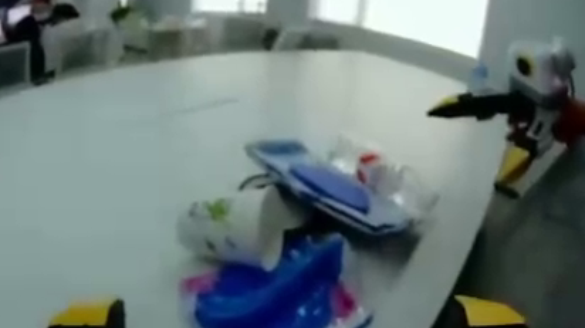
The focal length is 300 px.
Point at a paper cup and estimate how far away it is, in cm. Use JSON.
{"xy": [239, 229], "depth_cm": 23.0}
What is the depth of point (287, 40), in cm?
156.3
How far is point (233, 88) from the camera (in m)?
0.783
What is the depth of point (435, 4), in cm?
196.2
